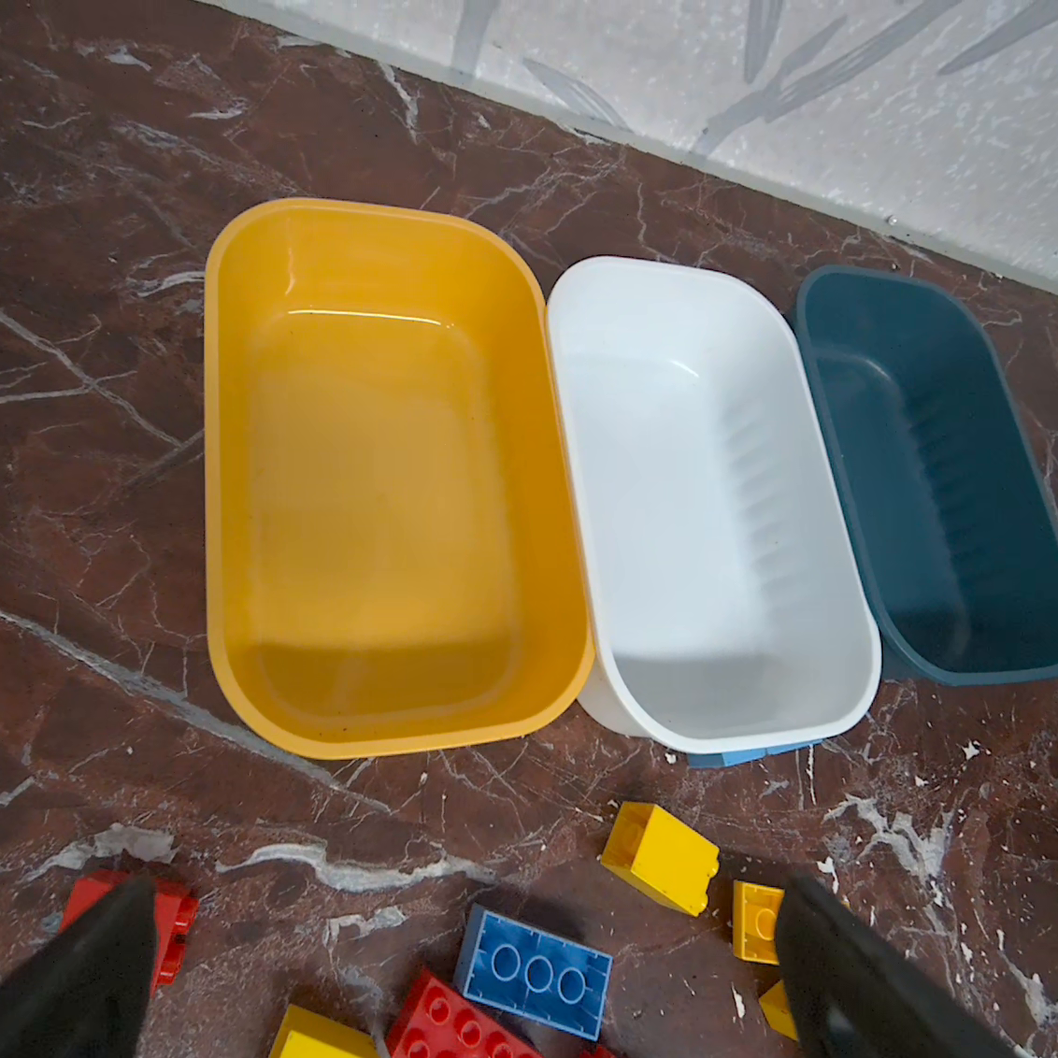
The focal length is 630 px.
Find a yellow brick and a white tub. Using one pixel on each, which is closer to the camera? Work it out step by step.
Yellow brick: pixel (657, 850), depth ~ 29.6 cm
White tub: pixel (732, 621), depth ~ 37.7 cm
Compare the depths: 29.6 < 37.7
Closer: yellow brick
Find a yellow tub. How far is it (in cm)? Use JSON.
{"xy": [395, 574], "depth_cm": 32.7}
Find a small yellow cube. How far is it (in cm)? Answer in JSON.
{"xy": [757, 901], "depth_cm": 31.9}
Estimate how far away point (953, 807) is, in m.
0.385
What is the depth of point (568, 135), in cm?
46.1
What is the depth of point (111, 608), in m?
0.290
